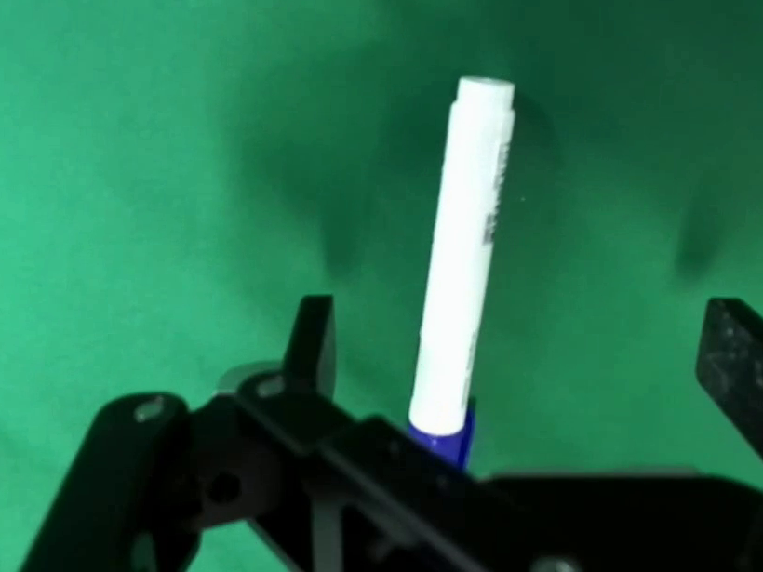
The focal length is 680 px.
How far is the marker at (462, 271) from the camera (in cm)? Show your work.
Real size ≈ 1.5 cm
Edge pixels: (428, 267), (488, 275)
Apparent size = sqrt((488 - 428)^2 + (275 - 267)^2) = 61 px
Depth = focal length * real size / apparent size = 680 * 1.5 / 61 = 16.7 cm
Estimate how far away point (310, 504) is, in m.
0.10
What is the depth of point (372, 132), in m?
0.17
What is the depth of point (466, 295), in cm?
17.3
